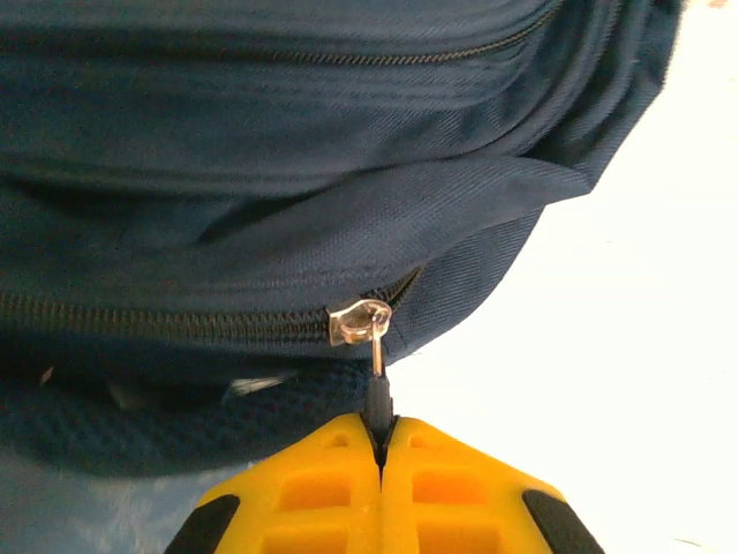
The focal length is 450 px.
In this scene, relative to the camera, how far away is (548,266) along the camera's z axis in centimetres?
17.9

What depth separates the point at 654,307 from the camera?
179mm

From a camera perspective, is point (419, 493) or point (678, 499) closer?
point (419, 493)

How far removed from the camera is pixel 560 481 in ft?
0.56

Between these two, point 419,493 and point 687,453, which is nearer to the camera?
point 419,493

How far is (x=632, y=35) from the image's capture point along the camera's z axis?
166 mm

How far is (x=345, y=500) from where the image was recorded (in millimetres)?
69

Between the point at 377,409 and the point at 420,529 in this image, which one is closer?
the point at 420,529

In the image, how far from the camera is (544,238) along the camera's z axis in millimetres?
180

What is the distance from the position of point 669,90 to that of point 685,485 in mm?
160

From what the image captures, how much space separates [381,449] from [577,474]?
130mm

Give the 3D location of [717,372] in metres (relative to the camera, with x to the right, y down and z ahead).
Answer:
(0.138, 0.038, 0.178)

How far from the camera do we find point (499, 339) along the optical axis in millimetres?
176

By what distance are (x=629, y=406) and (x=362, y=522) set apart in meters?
0.16

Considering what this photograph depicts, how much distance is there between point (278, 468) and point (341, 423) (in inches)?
0.72

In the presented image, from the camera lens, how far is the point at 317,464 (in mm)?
72

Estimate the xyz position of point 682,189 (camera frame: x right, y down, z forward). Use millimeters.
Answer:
(128, -36, 184)
